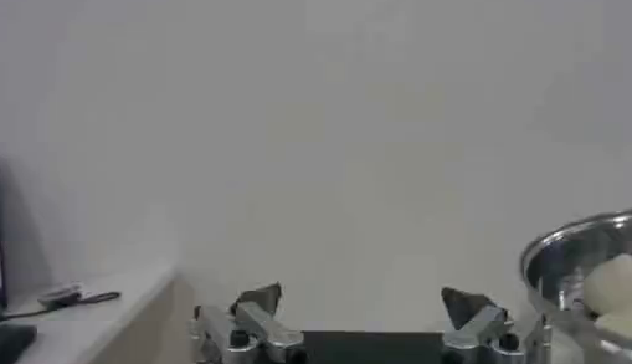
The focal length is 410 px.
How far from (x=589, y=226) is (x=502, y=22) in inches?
12.97

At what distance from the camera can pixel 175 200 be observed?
689 millimetres

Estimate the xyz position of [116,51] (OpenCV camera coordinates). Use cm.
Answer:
(-30.7, -20.1, 65.6)

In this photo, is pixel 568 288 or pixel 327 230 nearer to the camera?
pixel 568 288

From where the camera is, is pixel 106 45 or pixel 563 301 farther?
pixel 106 45

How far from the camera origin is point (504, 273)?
0.660 m

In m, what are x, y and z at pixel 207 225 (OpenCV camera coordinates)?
(-0.178, 0.073, 0.692)

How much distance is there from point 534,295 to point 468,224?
335 mm

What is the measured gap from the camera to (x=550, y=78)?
598 millimetres

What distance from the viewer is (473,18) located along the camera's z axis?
23.50 inches

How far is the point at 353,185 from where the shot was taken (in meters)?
0.659

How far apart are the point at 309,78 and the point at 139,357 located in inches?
22.83

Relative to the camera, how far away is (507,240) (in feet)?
2.131

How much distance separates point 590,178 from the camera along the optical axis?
615 millimetres

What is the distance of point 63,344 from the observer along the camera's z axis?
18.86 inches

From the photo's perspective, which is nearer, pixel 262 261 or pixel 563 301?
pixel 563 301

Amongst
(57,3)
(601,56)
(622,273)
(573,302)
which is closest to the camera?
(622,273)

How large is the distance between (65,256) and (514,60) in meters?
0.798

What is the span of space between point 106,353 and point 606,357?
78.5 cm

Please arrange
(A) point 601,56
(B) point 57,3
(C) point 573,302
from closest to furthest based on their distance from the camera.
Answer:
(C) point 573,302
(A) point 601,56
(B) point 57,3

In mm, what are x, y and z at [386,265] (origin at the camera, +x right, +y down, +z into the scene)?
(120, 140, 678)

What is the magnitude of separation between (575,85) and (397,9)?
0.957 feet

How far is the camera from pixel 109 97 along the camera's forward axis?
66.8 centimetres
